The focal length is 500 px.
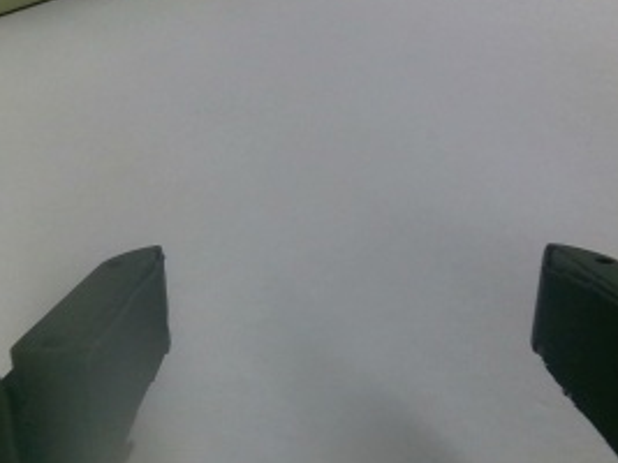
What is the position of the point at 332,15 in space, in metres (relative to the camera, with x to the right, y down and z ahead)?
(0.014, -0.133, 0.311)

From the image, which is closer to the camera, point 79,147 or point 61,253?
point 61,253

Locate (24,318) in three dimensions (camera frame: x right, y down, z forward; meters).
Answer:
(-0.097, 0.030, 0.170)

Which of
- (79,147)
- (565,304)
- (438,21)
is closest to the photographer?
(565,304)

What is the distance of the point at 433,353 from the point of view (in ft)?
0.51

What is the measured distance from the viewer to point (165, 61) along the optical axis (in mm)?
282

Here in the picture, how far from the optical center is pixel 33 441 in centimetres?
6.4

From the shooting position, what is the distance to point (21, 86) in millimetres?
270

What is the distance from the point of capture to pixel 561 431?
13.8 cm

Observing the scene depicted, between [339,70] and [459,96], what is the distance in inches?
2.51

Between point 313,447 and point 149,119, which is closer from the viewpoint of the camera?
point 313,447

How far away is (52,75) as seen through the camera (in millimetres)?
277

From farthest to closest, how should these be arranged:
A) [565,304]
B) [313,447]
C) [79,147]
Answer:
[79,147] > [313,447] > [565,304]

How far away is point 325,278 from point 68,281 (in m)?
0.09

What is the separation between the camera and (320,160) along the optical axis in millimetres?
219

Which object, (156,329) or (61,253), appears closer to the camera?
(156,329)

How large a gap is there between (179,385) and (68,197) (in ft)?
0.34

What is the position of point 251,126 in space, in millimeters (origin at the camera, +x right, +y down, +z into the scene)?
(-27, -49, 237)

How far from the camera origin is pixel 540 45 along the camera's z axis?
10.90 inches

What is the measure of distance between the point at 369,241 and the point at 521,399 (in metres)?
0.07

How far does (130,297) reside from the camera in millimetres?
78

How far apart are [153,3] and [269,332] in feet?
0.87

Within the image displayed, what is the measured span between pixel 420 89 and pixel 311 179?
3.34 inches
